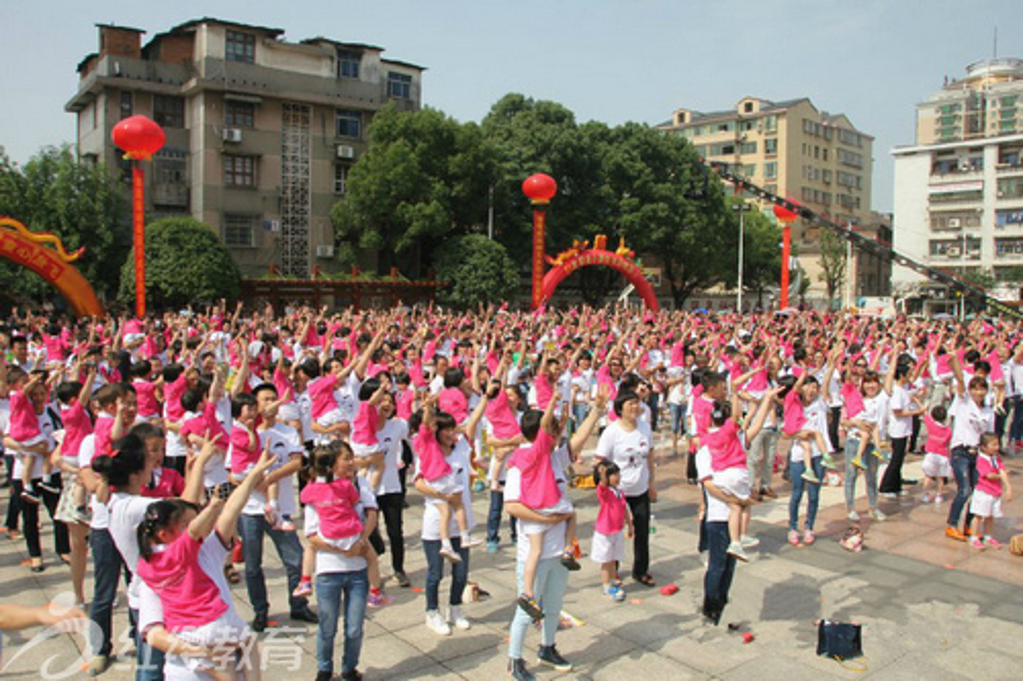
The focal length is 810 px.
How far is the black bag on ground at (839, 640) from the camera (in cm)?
534.2
